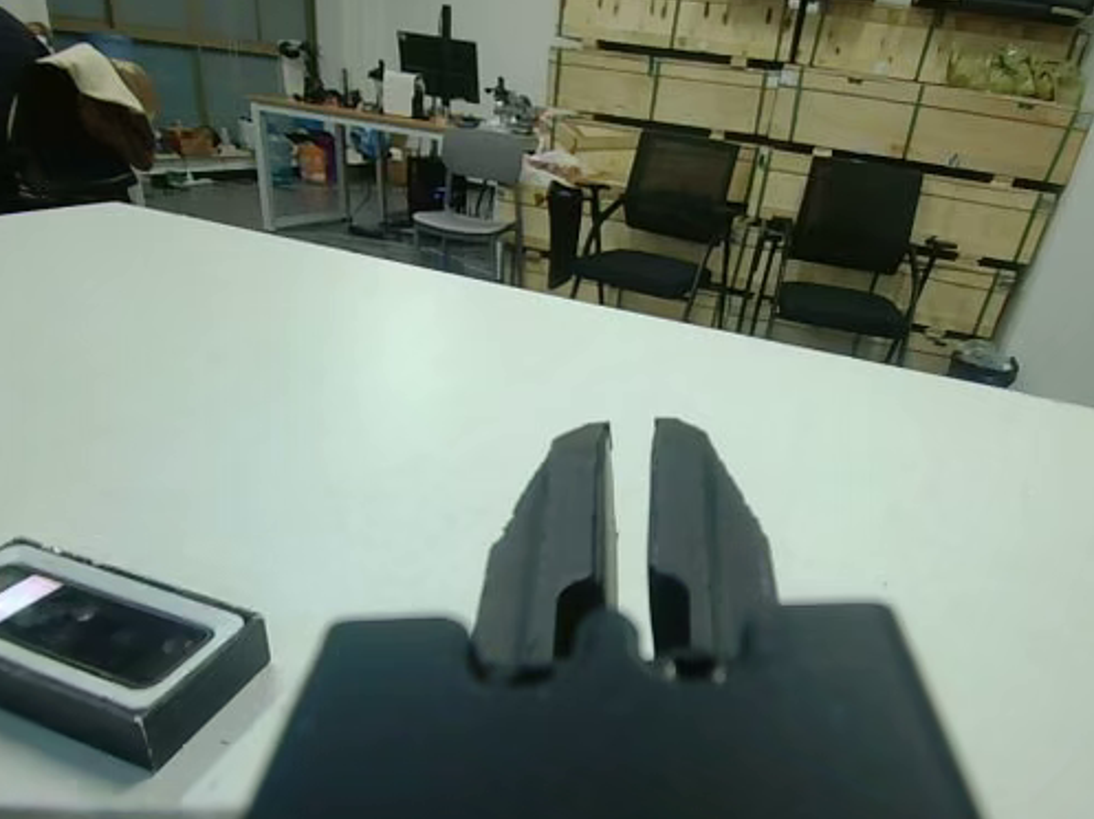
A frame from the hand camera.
Q: The monitor @ (x=421, y=51): how long?
A: 0.44 m
Q: Guess how far the monitor @ (x=421, y=51) is from the lens.
A: 3.61 m
Q: Q: distance between the monitor @ (x=421, y=51) and the box @ (x=137, y=725)?
A: 4.28 m
